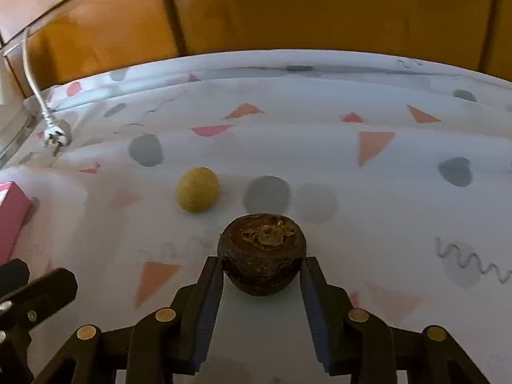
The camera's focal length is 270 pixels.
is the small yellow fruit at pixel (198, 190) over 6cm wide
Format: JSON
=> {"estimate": false}
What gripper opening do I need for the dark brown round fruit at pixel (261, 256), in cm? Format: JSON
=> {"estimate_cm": 4.2}
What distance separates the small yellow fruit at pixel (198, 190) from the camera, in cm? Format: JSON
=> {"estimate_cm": 15.7}
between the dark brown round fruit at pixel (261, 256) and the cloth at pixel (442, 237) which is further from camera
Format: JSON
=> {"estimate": "cloth"}
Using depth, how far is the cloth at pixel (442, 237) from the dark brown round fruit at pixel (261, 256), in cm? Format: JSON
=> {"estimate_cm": 11.1}
